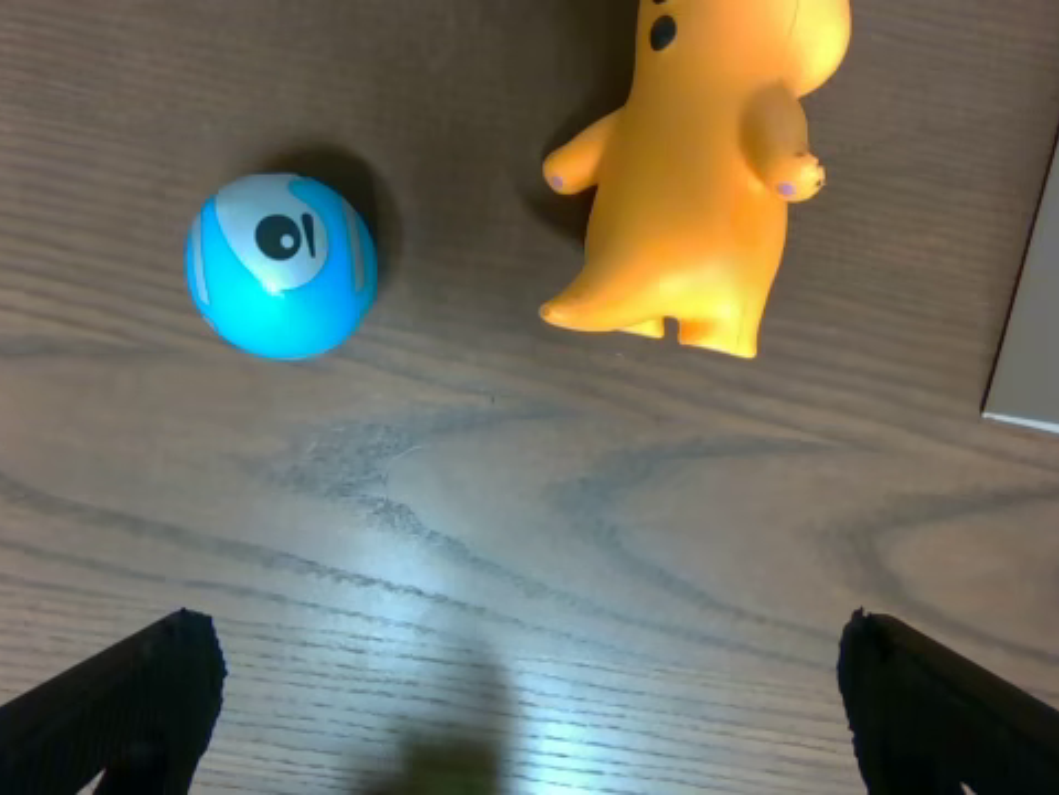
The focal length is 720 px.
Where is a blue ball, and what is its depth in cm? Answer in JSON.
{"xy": [281, 250], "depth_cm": 20.5}
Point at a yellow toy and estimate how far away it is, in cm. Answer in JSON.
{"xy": [698, 164], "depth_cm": 20.6}
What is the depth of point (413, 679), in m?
0.279
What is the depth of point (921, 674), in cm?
7.4
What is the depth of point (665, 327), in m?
0.266
